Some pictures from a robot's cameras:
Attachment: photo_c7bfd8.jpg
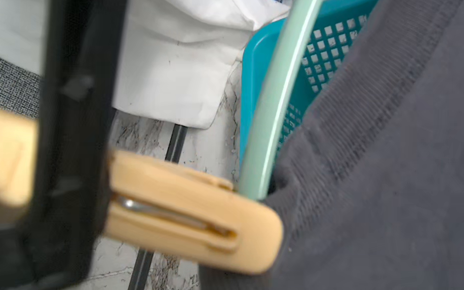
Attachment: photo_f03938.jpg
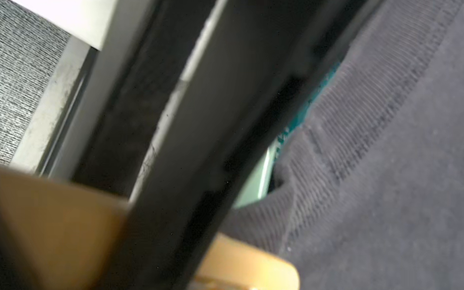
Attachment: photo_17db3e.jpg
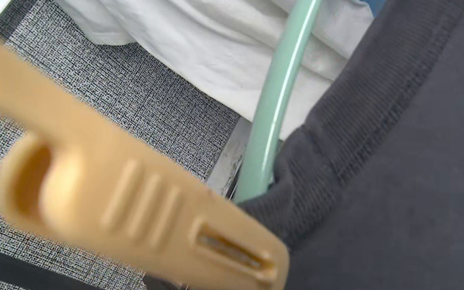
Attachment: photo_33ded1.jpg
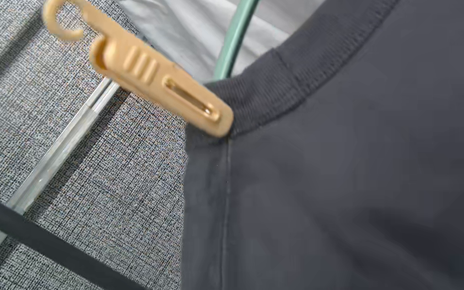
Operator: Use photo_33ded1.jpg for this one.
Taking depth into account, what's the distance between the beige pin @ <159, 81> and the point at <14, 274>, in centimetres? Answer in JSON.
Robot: {"value_cm": 63.3}
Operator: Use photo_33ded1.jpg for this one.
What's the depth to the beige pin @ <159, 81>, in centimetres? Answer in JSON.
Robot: {"value_cm": 9.4}
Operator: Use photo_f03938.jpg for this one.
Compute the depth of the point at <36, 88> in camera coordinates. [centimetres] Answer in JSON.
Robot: {"value_cm": 55.9}
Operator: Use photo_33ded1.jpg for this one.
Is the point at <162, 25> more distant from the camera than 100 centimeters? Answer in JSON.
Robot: {"value": false}
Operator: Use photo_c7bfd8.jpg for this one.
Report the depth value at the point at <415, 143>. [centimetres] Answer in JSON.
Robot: {"value_cm": 10.8}
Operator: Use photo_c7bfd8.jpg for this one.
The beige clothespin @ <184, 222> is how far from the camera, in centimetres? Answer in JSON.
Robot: {"value_cm": 7.1}
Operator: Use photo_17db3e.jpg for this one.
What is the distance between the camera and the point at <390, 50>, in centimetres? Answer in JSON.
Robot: {"value_cm": 10.1}
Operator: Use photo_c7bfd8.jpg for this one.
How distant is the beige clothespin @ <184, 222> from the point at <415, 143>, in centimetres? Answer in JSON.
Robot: {"value_cm": 7.9}
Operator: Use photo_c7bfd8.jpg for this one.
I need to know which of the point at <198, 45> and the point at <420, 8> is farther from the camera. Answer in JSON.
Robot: {"value": "point at <198, 45>"}
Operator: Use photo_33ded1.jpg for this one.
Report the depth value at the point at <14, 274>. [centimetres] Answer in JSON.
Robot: {"value_cm": 57.0}
